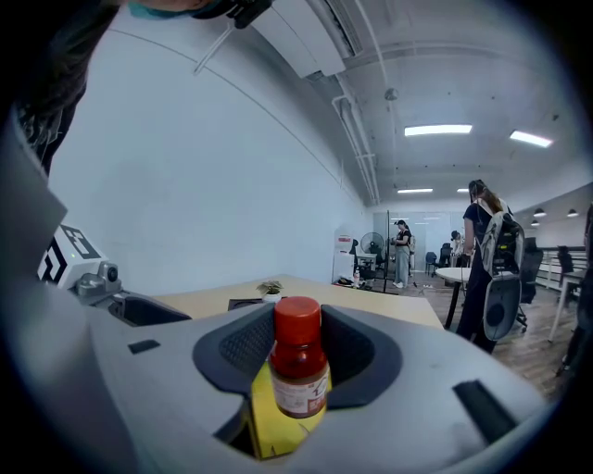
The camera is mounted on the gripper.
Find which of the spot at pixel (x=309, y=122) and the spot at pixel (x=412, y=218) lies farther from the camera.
The spot at pixel (x=412, y=218)

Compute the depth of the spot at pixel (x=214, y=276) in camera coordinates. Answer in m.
Approx. 0.72 m

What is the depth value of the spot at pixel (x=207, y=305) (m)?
Approx. 0.47 m

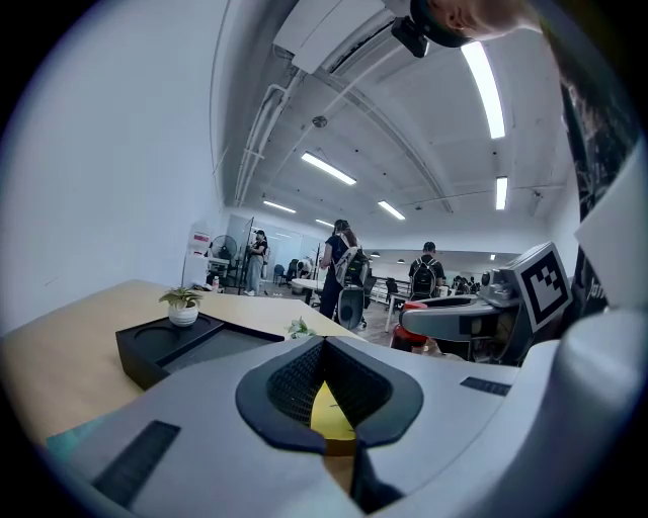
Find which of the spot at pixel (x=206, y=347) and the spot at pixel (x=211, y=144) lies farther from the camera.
The spot at pixel (x=211, y=144)

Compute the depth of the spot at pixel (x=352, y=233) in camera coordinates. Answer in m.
Approx. 1.77 m

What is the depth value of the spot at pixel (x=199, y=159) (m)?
Approx. 1.20 m

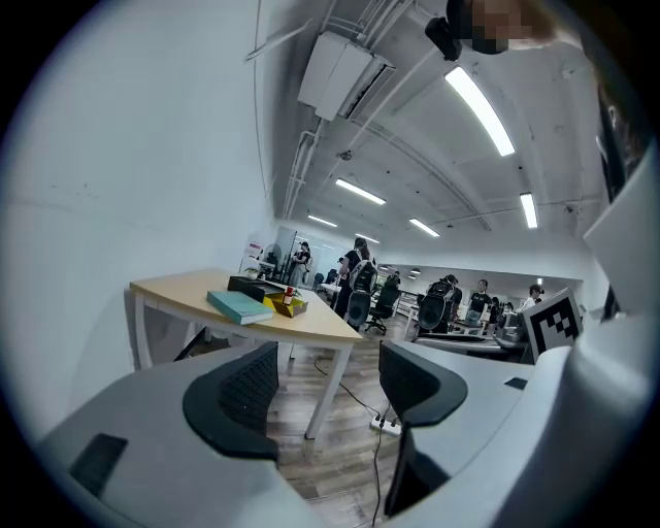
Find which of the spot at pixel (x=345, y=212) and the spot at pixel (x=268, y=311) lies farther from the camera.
The spot at pixel (x=345, y=212)

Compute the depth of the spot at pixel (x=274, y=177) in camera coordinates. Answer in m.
Approx. 3.29 m

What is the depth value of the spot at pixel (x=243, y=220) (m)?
Approx. 2.04 m

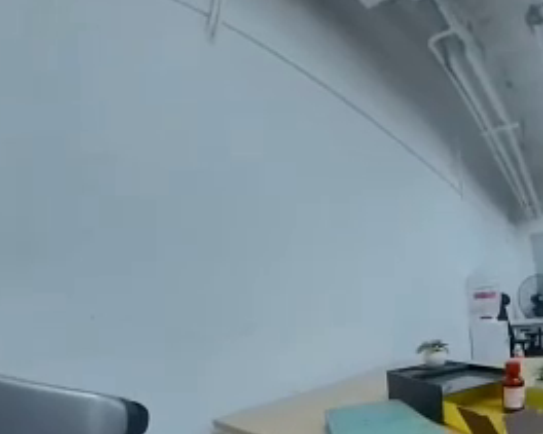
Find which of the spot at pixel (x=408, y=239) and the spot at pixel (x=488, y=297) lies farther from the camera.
The spot at pixel (x=488, y=297)

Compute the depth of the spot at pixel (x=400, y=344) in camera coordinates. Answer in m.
Approx. 1.42 m

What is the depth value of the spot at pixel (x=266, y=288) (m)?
Approx. 1.04 m

